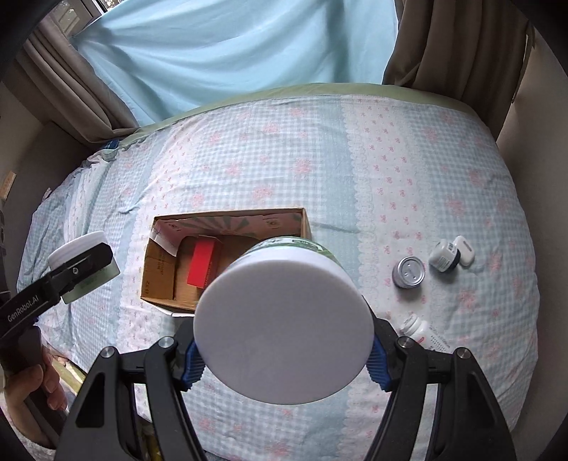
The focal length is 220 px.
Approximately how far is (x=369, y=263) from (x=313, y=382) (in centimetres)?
33.3

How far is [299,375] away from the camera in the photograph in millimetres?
70

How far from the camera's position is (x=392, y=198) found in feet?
1.289

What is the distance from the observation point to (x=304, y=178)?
1.477 feet

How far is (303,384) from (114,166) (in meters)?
1.035

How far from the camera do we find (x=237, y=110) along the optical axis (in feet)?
1.884

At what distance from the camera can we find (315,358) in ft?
0.225

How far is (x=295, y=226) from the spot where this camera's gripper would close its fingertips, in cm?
26.1

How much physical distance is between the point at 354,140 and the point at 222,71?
2.242 feet

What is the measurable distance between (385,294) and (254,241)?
0.267 metres

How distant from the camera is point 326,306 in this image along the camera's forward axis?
0.216 ft

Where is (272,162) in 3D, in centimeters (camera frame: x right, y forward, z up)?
(-2.8, 48.3, 18.7)

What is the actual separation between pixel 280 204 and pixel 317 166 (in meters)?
0.118

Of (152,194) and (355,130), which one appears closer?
(355,130)

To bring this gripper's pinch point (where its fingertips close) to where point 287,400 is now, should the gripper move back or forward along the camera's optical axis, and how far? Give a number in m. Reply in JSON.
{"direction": "back", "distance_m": 0.057}

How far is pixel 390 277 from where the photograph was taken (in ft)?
1.161

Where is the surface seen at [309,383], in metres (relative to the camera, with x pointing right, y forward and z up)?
(0.009, 0.071, -0.054)

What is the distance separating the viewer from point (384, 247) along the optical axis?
372mm

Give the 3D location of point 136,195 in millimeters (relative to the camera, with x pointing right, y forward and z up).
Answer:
(-479, 574, 150)

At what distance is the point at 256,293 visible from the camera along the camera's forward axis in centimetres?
6.7

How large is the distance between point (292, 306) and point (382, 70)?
979 mm

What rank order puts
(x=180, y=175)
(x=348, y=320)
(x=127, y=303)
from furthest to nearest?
(x=180, y=175), (x=127, y=303), (x=348, y=320)

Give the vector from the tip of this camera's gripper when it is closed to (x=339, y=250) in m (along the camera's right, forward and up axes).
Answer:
(0.100, 0.261, 0.021)

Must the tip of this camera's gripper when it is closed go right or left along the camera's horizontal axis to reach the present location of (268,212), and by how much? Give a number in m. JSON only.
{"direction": "left", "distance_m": 0.027}

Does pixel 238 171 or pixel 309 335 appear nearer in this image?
pixel 309 335

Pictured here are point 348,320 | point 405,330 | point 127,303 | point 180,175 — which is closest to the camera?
point 348,320

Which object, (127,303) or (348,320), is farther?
(127,303)
